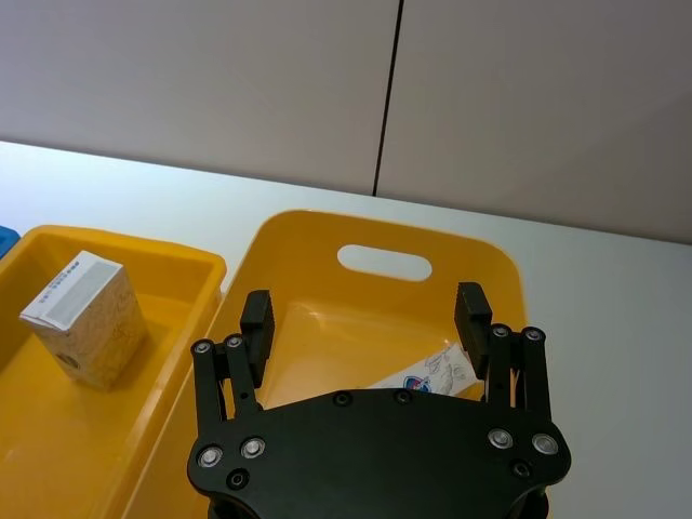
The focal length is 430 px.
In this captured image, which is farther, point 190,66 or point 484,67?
point 190,66

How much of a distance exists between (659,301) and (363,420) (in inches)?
18.55

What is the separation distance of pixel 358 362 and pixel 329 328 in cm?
4.5

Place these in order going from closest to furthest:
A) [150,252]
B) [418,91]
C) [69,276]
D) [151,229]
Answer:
[69,276] < [150,252] < [418,91] < [151,229]

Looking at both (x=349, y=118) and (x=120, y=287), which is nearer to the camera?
(x=120, y=287)

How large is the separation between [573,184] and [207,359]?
1.455 feet

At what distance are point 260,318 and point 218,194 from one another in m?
0.398

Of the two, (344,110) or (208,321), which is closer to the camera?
(208,321)

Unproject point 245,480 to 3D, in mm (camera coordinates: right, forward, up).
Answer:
(-25, 103, -54)

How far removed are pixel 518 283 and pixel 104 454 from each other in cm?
33.1

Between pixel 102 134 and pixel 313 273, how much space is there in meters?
0.381

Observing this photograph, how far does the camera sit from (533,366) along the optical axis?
142mm

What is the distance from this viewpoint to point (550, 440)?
10.6cm

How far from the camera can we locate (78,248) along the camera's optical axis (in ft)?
1.217

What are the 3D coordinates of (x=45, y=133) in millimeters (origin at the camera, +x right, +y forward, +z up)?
(-414, 576, 171)

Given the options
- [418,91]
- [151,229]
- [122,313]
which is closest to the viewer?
[122,313]

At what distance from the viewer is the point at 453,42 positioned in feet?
1.252

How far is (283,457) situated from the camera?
106 millimetres

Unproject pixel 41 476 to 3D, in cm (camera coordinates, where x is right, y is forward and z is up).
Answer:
(-21.9, 30.0, -15.6)

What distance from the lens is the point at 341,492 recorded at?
97mm

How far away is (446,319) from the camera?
1.309 ft

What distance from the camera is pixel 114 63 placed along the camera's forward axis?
0.474m

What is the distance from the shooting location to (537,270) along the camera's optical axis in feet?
1.542
